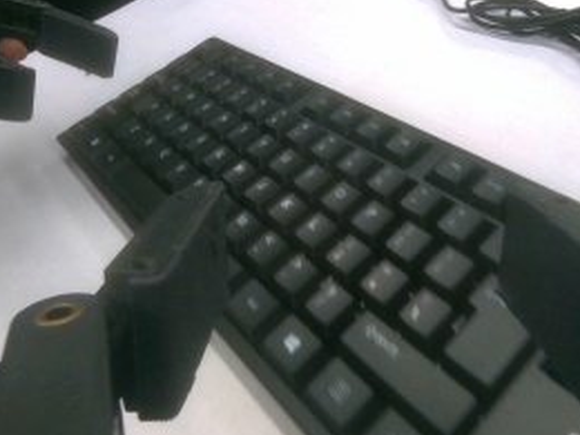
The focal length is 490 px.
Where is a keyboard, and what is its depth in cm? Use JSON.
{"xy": [371, 329], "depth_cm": 16.2}
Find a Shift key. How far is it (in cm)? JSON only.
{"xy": [427, 391], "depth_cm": 14.4}
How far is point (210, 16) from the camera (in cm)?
41.2
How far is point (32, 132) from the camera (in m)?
0.339
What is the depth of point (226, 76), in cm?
30.3
